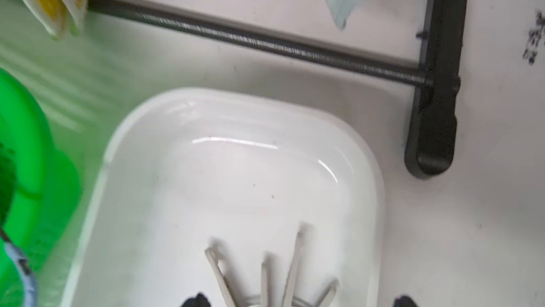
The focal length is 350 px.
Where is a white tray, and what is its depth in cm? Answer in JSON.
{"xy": [223, 167], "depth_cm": 26.2}
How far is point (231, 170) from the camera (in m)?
0.262
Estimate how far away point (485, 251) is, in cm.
25.7
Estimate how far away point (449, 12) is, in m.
0.276
